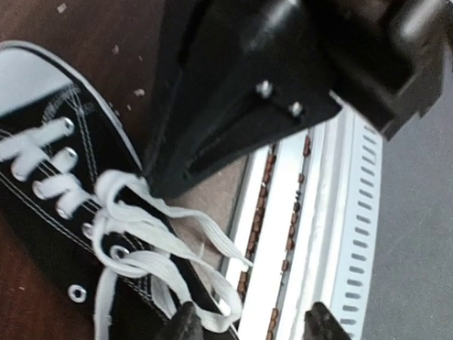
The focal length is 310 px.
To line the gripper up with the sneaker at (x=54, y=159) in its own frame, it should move 98 millimetres left and 32 millimetres up.
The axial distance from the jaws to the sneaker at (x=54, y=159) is 55 millimetres.
